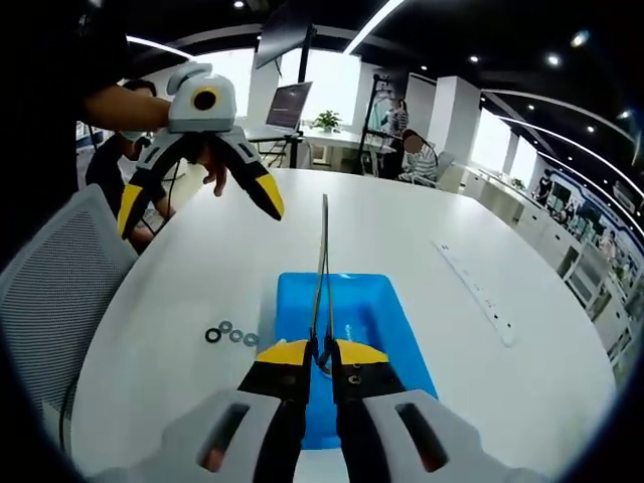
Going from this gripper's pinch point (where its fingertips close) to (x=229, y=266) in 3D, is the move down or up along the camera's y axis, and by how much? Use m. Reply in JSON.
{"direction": "up", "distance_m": 0.032}

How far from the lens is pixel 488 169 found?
3.763 meters

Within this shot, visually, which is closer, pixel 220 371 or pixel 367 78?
pixel 220 371

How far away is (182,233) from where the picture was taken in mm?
333

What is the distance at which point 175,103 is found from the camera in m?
0.138

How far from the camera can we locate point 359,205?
0.534 meters

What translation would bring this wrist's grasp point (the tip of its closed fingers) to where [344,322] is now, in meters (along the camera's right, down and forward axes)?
(0.021, 0.026, 0.108)

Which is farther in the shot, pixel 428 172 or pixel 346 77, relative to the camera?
pixel 346 77

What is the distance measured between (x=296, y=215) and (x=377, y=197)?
28.7 cm

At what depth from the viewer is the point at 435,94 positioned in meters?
3.213

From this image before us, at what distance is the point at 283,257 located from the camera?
0.323 meters

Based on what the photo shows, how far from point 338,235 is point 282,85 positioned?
420.4 centimetres

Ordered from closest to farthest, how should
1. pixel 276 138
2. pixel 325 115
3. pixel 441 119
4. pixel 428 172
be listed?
1. pixel 276 138
2. pixel 428 172
3. pixel 325 115
4. pixel 441 119

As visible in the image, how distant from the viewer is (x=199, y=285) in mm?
247

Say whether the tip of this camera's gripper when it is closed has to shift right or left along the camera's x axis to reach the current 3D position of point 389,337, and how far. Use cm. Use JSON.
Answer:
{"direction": "right", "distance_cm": 6.4}

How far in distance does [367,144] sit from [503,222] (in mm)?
1620

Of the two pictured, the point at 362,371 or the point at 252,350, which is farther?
the point at 252,350

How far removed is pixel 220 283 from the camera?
0.844 ft

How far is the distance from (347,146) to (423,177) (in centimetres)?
86.1

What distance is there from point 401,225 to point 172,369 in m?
0.498

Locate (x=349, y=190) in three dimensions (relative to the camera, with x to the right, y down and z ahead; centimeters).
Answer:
(7.9, -16.6, 62.1)

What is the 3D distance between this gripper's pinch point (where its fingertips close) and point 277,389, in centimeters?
6.9

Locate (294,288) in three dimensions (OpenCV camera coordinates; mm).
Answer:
(-31, 45, 222)

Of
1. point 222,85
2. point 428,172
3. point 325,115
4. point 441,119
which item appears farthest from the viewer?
point 441,119

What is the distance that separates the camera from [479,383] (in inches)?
6.37

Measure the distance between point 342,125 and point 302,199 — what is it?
13.216ft

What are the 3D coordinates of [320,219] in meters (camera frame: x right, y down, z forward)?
(-0.006, -0.054, 0.438)
